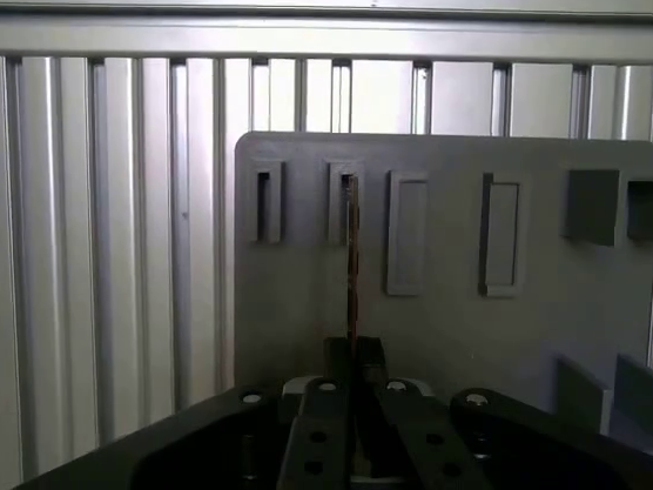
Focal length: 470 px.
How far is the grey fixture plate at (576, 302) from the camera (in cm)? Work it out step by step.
Actual size ≈ 20.7 cm
Opposite edges: (235, 262), (652, 278)
Size in the image = √((652 − 235)² + (278 − 262)²) = 417 px
Depth = focal length × actual size / size in the image = 470 × 20.7 / 417 = 23.3 cm
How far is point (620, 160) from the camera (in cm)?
22.2
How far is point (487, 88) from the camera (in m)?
0.225
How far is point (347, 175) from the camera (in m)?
0.214
